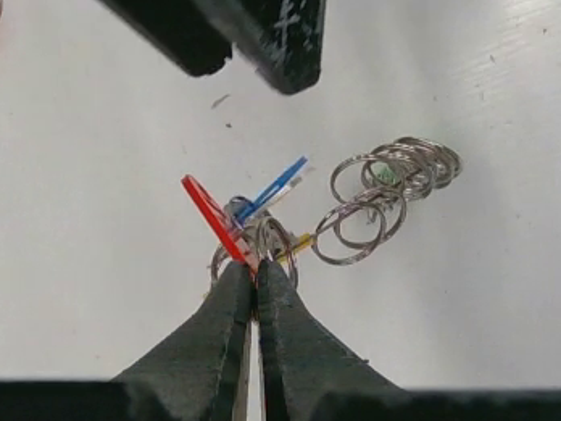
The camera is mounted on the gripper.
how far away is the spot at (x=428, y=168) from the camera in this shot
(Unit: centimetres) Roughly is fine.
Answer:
36cm
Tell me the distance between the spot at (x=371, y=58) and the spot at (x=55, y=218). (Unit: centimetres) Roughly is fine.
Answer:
26cm
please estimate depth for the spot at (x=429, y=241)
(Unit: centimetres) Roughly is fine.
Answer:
37cm
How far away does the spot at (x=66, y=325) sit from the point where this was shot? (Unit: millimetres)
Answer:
483mm
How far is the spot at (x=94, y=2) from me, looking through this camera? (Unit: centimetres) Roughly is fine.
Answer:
42cm
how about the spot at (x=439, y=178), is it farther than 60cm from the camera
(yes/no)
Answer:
no
